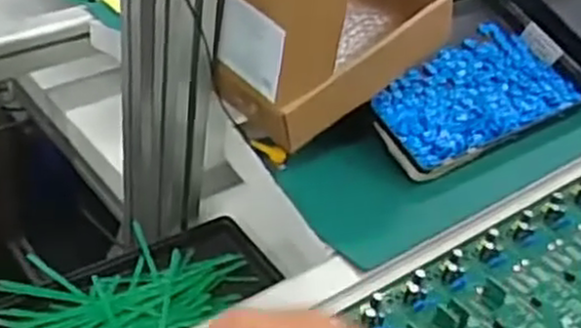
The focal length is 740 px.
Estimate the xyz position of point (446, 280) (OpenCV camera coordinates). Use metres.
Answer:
(0.130, 0.099, 0.664)

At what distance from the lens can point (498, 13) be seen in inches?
38.16

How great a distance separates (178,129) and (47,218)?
33.73 inches

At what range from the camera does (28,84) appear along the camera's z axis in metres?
1.02

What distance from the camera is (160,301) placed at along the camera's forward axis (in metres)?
0.70

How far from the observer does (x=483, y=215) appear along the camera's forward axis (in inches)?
29.37

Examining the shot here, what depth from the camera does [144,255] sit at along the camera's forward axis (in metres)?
0.76

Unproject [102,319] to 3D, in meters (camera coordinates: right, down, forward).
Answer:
(-0.175, 0.145, 0.673)

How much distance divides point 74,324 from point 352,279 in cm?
25.8

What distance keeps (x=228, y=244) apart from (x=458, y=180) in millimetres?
249

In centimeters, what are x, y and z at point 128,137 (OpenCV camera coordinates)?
(-18.7, -3.1, 83.2)

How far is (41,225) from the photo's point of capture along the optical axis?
4.837ft

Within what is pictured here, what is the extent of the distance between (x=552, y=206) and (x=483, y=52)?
23.2cm

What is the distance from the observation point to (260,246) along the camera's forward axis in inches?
31.67

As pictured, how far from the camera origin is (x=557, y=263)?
709mm

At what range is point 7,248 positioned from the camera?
1.51m
